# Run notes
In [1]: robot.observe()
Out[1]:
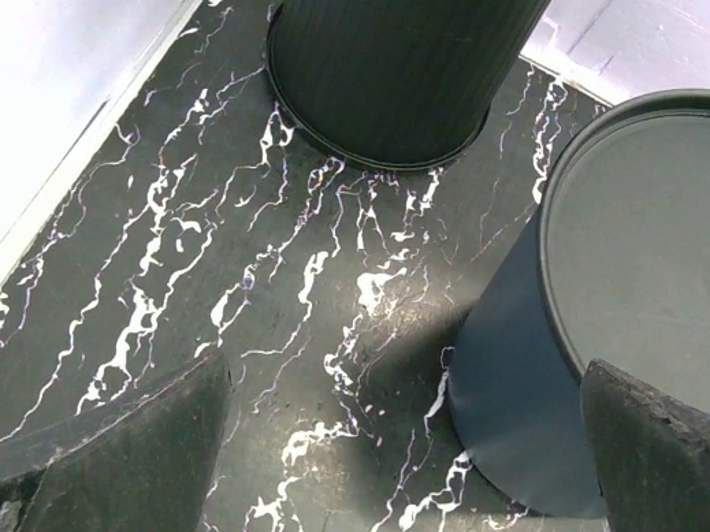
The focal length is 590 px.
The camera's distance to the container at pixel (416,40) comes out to 17.3 inches.
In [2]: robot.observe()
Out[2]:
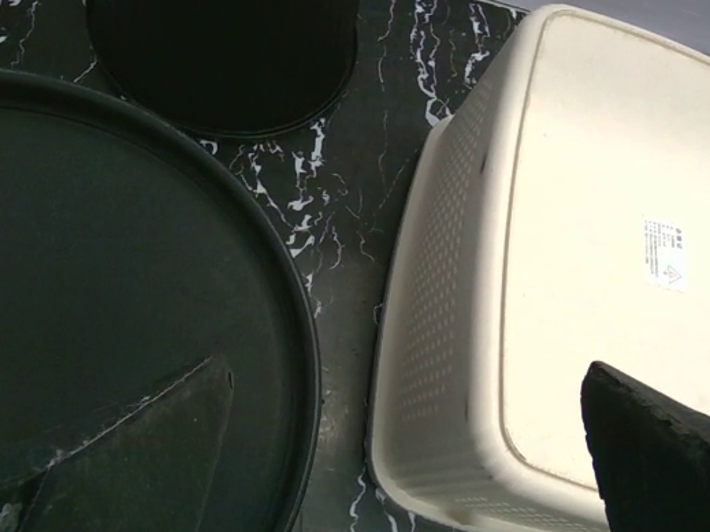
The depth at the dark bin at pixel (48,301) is 8.5 inches.
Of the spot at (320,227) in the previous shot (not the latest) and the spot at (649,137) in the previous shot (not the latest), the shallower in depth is the spot at (649,137) in the previous shot (not the latest).
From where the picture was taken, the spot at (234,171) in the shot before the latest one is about 21.3 inches away.
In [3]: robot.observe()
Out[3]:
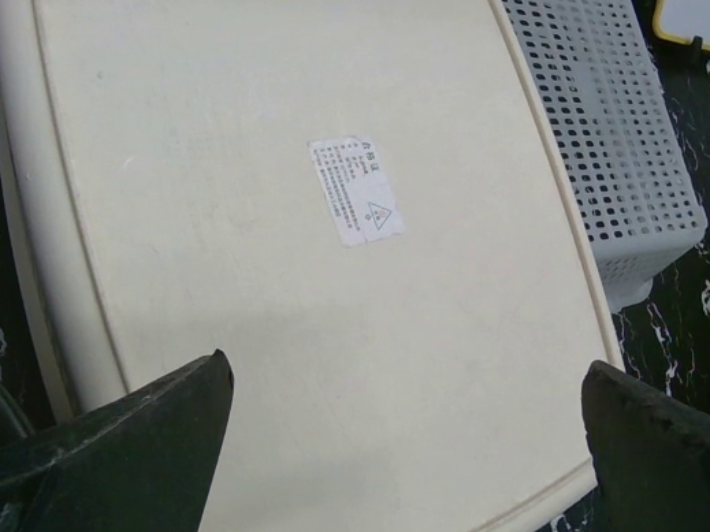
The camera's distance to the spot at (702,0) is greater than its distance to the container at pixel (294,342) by 17.4 inches.
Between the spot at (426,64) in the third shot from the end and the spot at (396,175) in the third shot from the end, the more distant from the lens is the spot at (396,175) in the third shot from the end.
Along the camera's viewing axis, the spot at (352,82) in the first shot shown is 19.6 inches out.
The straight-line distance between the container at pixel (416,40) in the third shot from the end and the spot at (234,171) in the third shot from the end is 7.9 inches.
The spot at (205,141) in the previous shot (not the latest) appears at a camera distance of 20.8 inches.
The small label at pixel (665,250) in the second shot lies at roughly 12.6 inches from the camera.
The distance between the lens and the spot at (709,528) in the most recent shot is 3.1 inches.
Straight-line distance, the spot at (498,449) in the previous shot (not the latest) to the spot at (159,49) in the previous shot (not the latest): 14.8 inches.
